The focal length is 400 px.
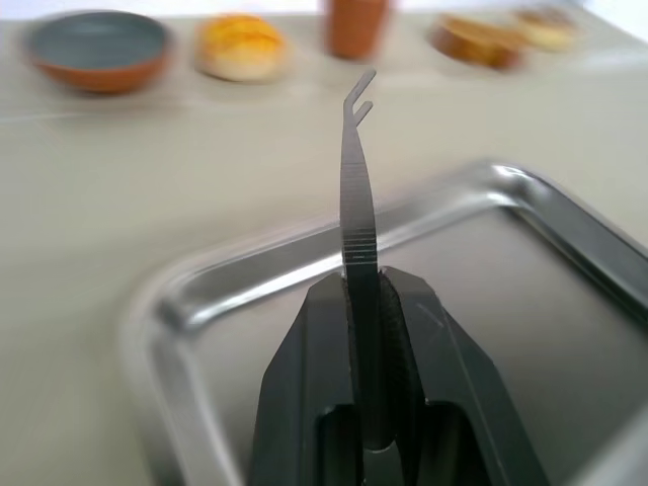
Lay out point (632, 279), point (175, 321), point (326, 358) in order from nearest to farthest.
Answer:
1. point (326, 358)
2. point (175, 321)
3. point (632, 279)

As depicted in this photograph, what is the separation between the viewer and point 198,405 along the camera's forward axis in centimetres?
18.2

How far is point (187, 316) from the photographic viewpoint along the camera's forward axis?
0.21 m

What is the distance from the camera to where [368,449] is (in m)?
0.07

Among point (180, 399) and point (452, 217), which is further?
point (452, 217)

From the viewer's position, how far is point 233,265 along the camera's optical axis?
9.18 inches

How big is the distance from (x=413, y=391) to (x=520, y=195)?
311 millimetres

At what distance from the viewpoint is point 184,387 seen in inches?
7.45

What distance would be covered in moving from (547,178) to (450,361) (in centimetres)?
30.9

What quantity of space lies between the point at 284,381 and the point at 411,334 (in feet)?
0.07

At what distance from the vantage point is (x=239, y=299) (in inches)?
9.29

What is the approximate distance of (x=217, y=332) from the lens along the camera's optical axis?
21.6 centimetres

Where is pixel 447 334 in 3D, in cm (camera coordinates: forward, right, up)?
(6.8, 2.1, -1.6)

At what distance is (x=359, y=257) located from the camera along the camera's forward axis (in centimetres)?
9.3

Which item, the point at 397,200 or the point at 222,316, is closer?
the point at 222,316

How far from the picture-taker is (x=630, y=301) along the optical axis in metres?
0.26

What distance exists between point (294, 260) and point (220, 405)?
0.321 ft

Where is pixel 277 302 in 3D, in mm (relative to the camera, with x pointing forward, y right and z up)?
(240, -27, -36)

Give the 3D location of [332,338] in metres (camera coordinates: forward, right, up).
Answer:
(0.068, 0.002, -0.016)

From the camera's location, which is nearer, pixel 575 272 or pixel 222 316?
pixel 222 316

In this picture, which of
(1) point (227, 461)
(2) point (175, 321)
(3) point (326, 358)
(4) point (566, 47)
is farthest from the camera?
(4) point (566, 47)

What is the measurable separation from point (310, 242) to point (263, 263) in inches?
1.31

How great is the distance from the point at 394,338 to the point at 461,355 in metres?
0.01
